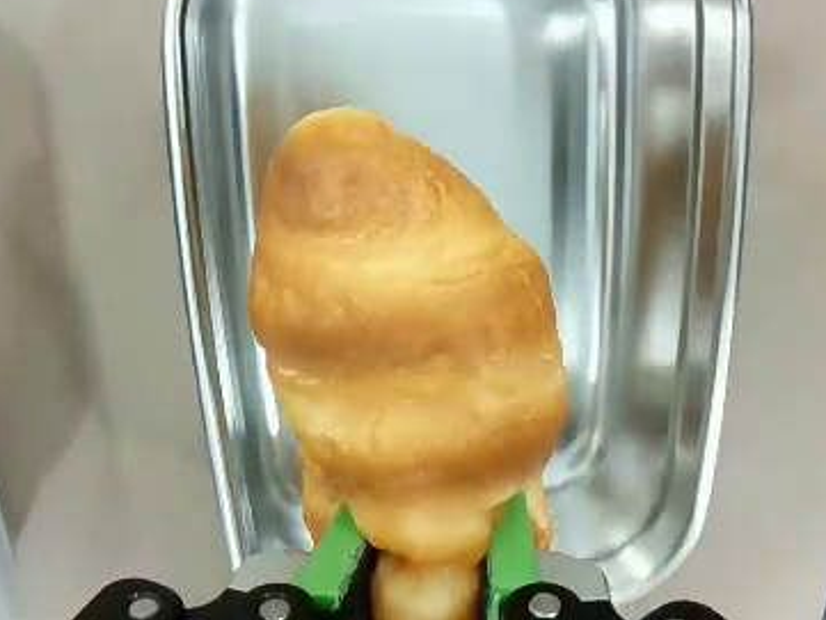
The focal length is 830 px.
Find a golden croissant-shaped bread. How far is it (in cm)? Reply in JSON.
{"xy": [401, 312], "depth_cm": 11.2}
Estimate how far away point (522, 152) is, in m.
0.229
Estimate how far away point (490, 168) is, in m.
0.229
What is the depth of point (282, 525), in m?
0.222
